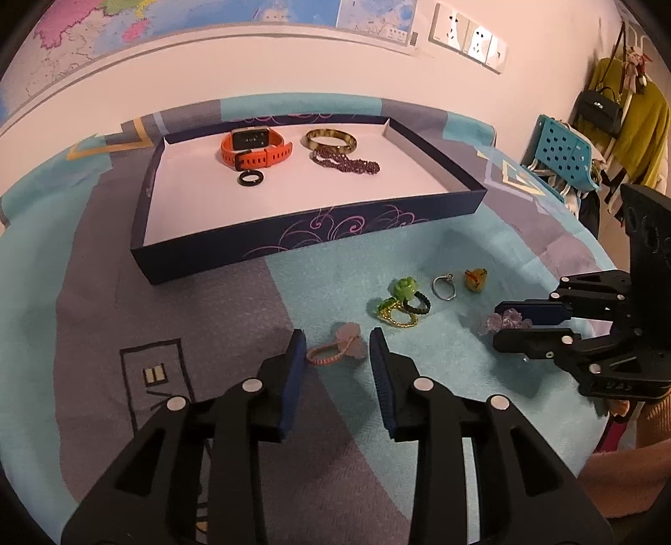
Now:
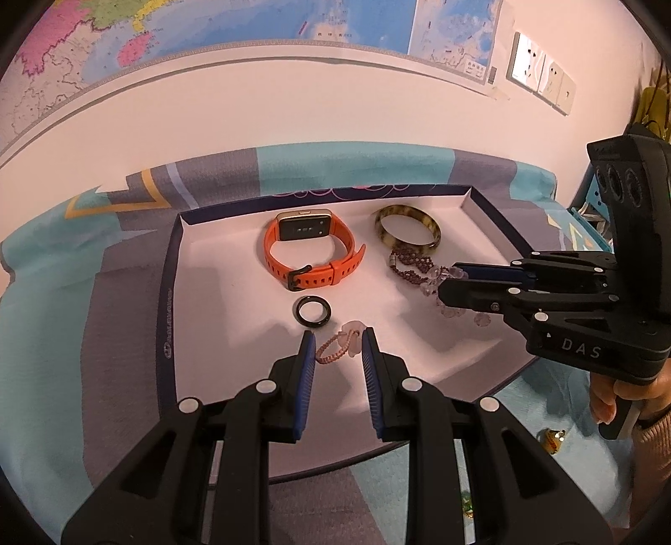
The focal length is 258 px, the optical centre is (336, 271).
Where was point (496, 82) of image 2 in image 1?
[418, 44]
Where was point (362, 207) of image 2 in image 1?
[295, 129]
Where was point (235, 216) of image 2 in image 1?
[202, 137]
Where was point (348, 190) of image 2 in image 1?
[284, 117]
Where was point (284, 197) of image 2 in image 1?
[238, 122]
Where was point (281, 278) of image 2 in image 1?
[231, 163]
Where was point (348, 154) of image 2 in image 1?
[289, 100]
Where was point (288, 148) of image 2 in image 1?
[243, 98]
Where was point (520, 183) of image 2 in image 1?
[454, 130]
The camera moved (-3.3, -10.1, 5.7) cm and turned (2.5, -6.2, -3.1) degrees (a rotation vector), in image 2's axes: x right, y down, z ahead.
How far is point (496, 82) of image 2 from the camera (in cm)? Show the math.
Match in image 1: (418, 44)
Lens distortion: too large to triangulate
Depth ≈ 23.9 cm
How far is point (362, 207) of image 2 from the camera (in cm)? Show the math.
Match in image 1: (295, 129)
Lens distortion: too large to triangulate
Depth ≈ 22.7 cm
